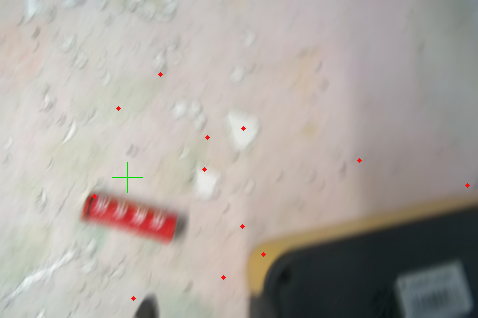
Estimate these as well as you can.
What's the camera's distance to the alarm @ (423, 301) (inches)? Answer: 6
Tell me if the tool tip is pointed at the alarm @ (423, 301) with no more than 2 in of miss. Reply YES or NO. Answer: NO
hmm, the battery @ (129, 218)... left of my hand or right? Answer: left
